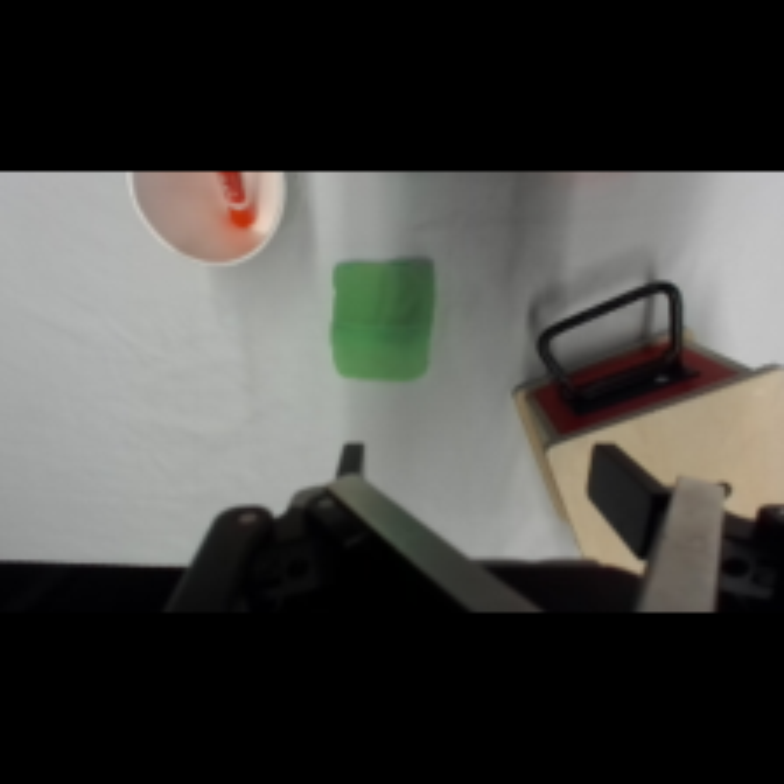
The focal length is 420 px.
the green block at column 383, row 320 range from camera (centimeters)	32
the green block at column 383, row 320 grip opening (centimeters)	8
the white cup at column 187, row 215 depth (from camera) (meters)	0.28
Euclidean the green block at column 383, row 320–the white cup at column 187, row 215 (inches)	6
